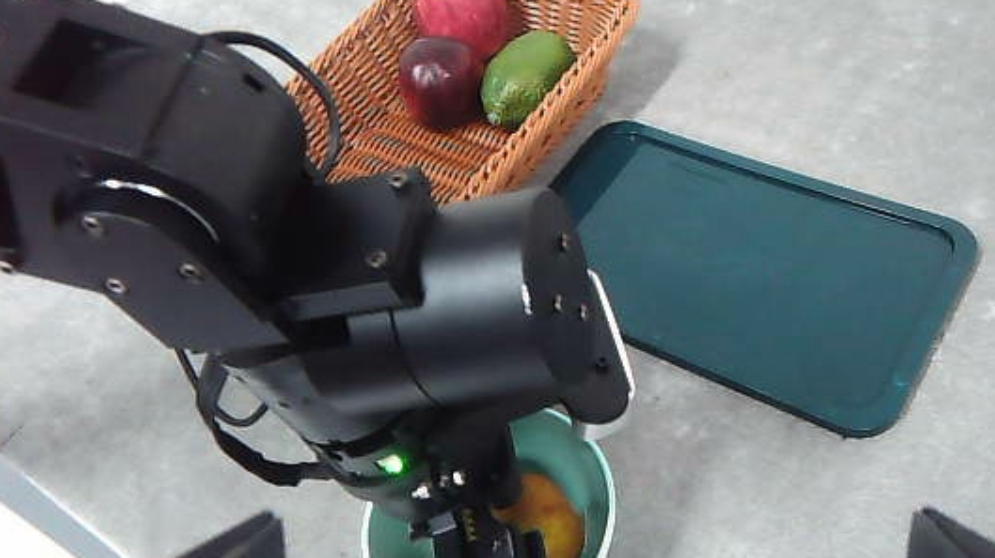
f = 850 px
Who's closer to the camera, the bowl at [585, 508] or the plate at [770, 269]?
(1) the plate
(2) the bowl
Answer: 2
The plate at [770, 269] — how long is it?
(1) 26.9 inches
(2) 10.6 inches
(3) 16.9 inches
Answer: 2
